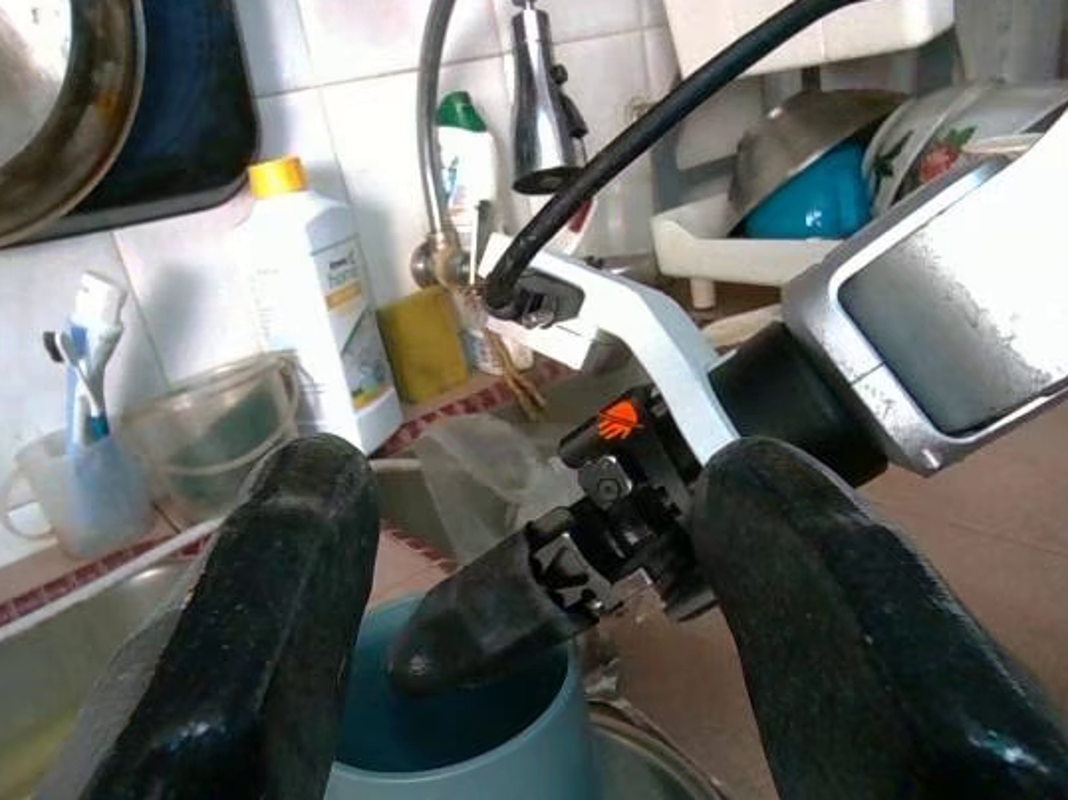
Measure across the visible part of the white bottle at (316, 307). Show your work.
Physical size ~ 8.8 cm
Edge pixels: (256, 322), (370, 294)
Apparent size = sqrt((370 - 256)**2 + (322 - 294)**2) = 117 px
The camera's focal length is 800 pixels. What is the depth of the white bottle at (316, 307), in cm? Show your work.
Distance = focal length * physical size / apparent size = 800 * 8.8 / 117 = 60.2 cm
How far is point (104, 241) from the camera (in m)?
0.573
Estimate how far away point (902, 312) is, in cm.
17.3
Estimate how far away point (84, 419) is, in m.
0.523
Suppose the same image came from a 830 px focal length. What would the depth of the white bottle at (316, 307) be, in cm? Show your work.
Distance = focal length * physical size / apparent size = 830 * 8.8 / 117 = 62.4 cm
